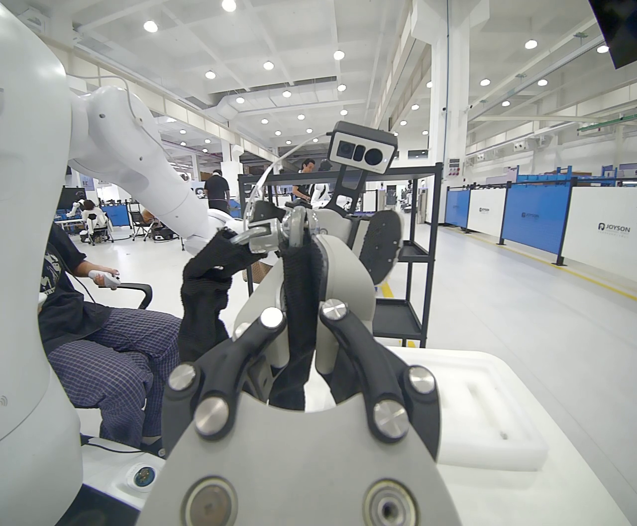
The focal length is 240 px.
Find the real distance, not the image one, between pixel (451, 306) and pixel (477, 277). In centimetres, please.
98.0 cm
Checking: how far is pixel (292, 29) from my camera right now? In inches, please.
162.7 in
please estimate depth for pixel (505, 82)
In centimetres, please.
461.6 cm
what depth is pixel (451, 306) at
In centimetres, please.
198.4 cm
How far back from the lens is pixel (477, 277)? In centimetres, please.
262.4 cm
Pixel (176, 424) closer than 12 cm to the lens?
Yes
